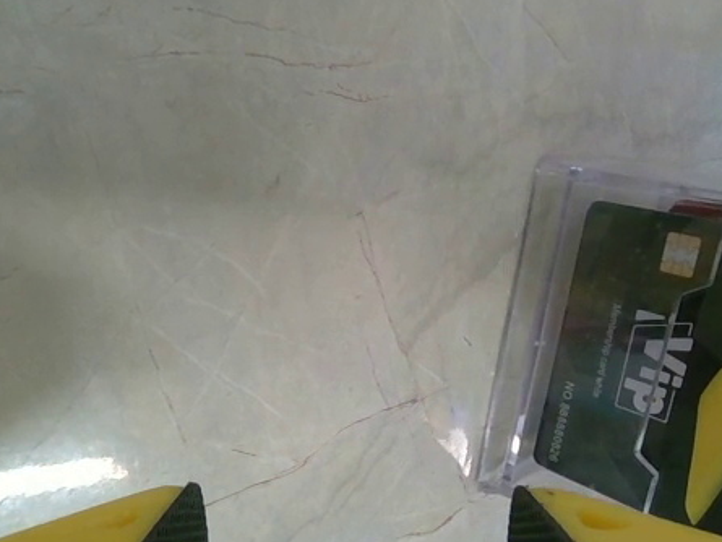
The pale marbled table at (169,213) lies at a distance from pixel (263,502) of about three inches.
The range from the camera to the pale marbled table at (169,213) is four inches.
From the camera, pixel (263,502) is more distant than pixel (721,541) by three inches.
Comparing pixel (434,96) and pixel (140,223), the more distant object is pixel (434,96).
